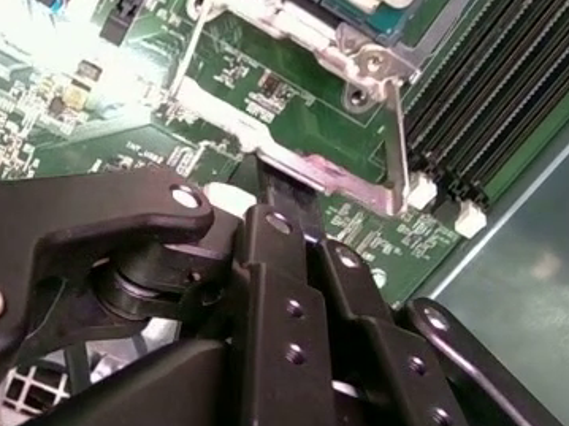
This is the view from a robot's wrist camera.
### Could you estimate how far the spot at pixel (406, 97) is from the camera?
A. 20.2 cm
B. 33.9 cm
A

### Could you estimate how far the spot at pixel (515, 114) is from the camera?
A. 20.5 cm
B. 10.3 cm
A

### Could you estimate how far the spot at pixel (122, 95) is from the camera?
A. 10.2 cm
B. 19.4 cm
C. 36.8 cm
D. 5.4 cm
B

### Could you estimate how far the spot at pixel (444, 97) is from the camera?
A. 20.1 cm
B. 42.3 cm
A

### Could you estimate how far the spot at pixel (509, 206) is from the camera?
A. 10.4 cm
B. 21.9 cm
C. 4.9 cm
B

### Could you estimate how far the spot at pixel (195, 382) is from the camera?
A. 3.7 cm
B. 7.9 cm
B

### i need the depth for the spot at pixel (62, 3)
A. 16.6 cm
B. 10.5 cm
A

